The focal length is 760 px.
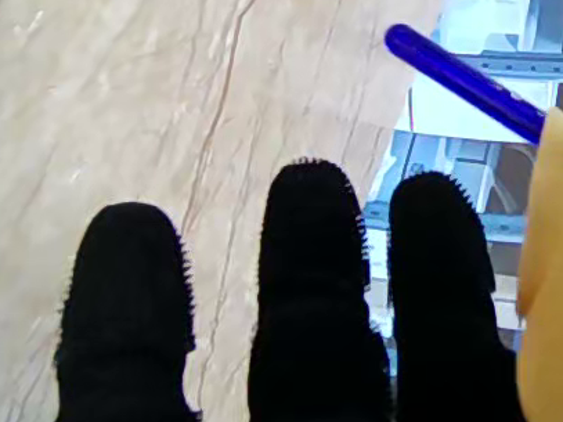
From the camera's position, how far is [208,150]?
1.129 feet

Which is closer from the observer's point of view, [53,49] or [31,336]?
[53,49]

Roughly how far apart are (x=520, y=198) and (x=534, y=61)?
5.02 inches

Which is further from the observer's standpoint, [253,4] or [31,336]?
[253,4]

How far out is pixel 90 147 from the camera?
10.79 inches

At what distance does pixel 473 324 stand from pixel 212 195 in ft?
0.84

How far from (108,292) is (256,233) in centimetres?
28.5

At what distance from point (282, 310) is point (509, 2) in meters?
0.55

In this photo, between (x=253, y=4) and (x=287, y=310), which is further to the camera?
(x=253, y=4)

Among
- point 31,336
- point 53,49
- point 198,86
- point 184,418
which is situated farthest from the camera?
point 198,86

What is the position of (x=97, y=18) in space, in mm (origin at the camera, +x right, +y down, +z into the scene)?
(-57, -63, 261)

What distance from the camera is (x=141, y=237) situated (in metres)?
0.12

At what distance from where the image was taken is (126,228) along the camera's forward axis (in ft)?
0.40

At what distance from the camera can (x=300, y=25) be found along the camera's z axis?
0.40 meters

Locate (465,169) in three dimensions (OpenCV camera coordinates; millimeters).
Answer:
(132, -29, 531)

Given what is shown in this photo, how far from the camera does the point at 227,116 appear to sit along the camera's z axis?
0.35m

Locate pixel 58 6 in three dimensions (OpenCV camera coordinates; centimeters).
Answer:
(-6.4, -6.2, 24.5)

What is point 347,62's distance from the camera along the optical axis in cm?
47.0

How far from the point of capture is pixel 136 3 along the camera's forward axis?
276 mm

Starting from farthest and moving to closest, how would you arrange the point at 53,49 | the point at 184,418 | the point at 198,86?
the point at 198,86, the point at 53,49, the point at 184,418

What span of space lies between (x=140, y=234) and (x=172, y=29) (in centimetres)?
19.3

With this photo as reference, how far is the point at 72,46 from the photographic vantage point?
25.4 cm

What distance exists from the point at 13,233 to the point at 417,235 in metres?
0.17
